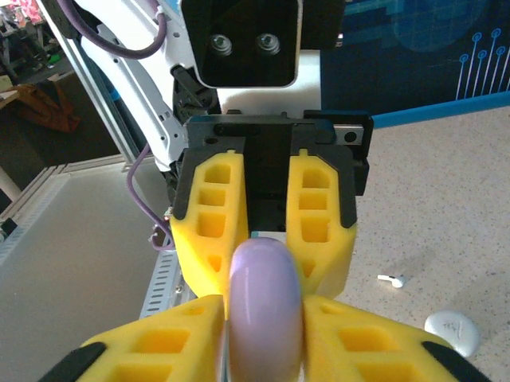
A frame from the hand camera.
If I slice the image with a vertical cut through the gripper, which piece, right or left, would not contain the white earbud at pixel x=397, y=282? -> Left
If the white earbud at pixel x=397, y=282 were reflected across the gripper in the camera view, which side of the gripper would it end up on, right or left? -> Left
